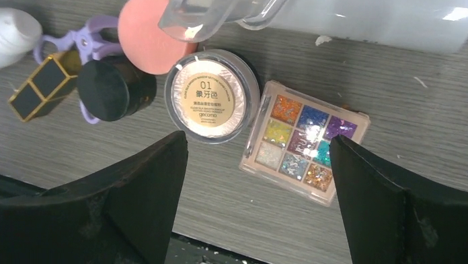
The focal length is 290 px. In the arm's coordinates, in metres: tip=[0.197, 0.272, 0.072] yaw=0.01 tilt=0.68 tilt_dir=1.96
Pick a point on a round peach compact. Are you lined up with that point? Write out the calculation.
Round peach compact: pixel (152, 50)
Going straight down, the gripper lands at: (281, 113)
Offset right in the image ≈ -0.089 m
Offset up in the image ≈ 0.042 m
Image right, in the arm's axes = (cos(yaw), sin(yaw)) = (cos(0.01), sin(0.01)) = (1.000, 0.010)
Image up, in the arm's axes = (-sin(yaw), cos(yaw)) = (-0.010, 1.000)
Move = offset right · image right + offset up · image up = -0.089 · (1.000, 0.010) + 0.042 · (-0.010, 1.000) = (-0.089, 0.041) m
New position = tip + move = (0.197, 0.272) + (-0.089, 0.041) = (0.108, 0.313) m
Length of the move = √((-0.089)² + 0.041²) = 0.098 m
Lined up (within 0.02 m)? 0.098 ≥ 0.02, so no
